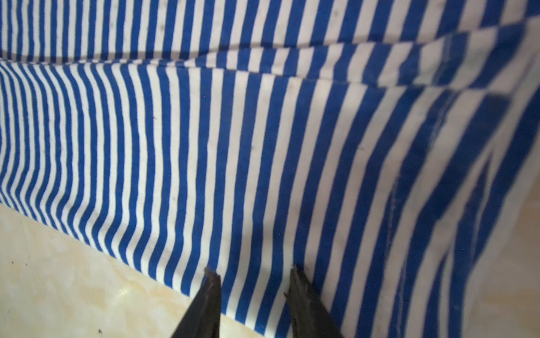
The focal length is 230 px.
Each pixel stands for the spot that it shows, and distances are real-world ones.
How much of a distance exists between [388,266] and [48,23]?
193mm

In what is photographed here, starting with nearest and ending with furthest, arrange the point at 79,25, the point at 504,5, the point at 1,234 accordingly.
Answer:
the point at 504,5, the point at 79,25, the point at 1,234

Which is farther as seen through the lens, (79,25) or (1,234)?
(1,234)

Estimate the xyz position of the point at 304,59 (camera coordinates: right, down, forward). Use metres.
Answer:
(0.012, -0.037, 0.079)

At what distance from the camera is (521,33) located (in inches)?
2.52

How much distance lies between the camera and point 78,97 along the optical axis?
0.362 feet

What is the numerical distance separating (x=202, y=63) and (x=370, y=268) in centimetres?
9.9

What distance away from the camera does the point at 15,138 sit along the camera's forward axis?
5.22 inches

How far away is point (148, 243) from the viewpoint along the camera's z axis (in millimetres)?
118

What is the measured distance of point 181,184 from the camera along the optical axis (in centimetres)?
10.6

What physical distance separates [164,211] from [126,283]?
5.6 centimetres

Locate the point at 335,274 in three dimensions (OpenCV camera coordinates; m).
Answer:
(0.025, 0.038, 0.093)

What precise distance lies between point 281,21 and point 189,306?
0.097 meters

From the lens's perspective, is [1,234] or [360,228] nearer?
[360,228]

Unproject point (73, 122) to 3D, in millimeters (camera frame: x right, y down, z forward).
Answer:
(-109, -24, 116)

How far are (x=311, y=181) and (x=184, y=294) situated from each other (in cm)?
8.6

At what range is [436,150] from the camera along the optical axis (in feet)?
0.251

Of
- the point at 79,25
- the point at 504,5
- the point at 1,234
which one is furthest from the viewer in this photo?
the point at 1,234

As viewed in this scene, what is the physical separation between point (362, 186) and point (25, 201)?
0.666ft

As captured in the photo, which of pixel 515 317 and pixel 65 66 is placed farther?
pixel 65 66

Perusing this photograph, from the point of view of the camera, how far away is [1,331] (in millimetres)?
186

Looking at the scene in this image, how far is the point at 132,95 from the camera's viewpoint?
0.330 feet

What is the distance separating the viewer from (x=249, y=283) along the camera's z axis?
10.5cm
